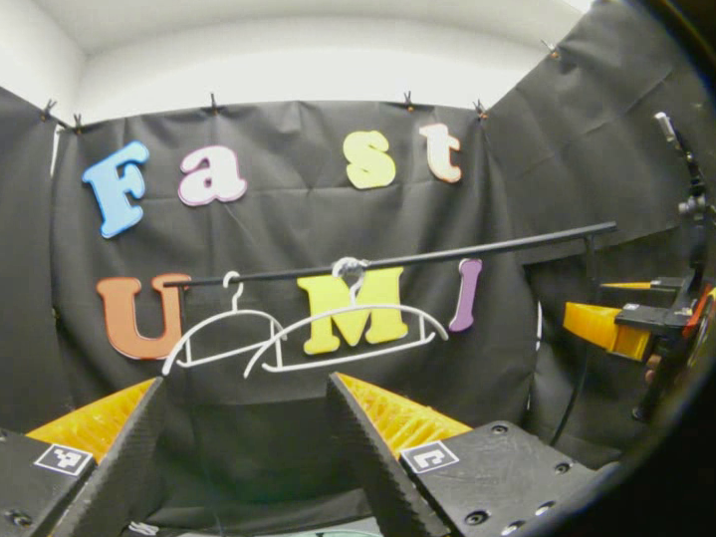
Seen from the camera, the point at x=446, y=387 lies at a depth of 98.9 centimetres.
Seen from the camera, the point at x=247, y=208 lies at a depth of 89.6 centimetres.
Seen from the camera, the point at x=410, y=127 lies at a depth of 114.6 centimetres.
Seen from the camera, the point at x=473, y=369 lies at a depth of 101.6 centimetres.
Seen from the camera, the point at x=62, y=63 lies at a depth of 102.0 centimetres.
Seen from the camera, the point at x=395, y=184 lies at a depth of 106.6 centimetres.
